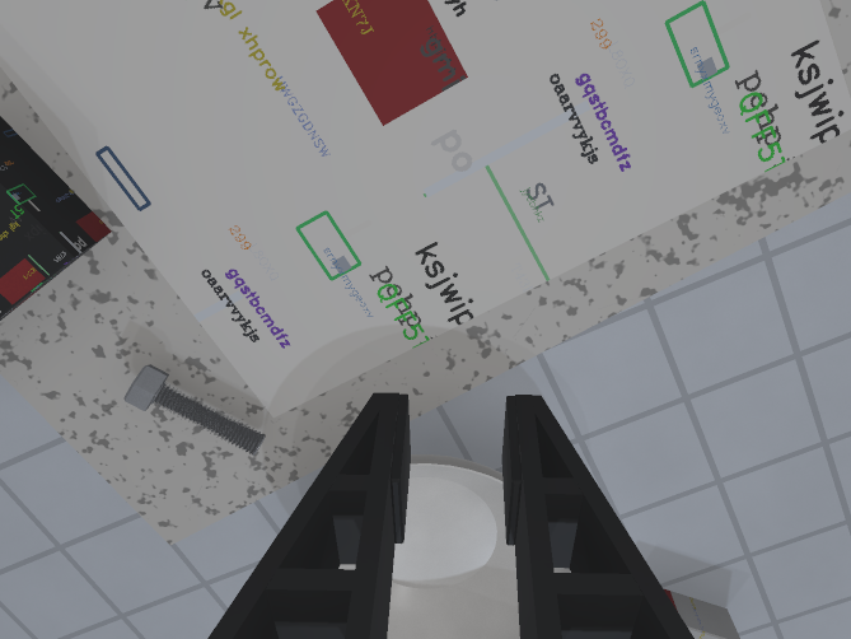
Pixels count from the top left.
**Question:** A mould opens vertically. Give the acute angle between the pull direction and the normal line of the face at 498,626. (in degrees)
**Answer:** 45 degrees

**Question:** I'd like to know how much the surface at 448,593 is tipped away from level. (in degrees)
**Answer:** 28 degrees

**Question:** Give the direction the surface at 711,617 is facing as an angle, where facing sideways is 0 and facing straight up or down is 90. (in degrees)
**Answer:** 0 degrees

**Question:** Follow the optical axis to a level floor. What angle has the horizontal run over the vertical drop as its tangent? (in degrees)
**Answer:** 25 degrees

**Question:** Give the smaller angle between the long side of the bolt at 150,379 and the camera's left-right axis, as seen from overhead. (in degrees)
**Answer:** 33 degrees

